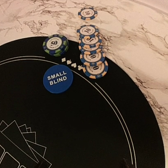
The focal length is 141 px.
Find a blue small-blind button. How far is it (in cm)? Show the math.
Pixel: (58, 79)
Opposite edges: (47, 89), (69, 68)
Apparent size = √((69 − 47)² + (89 − 68)²) = 30 px
Real size ≈ 4.9 cm
Depth = focal length × real size ÷ apparent size = 141 × 4.9 ÷ 30 = 23.0 cm
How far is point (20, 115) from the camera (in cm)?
21.1
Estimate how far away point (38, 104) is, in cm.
21.2
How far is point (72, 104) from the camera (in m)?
0.207
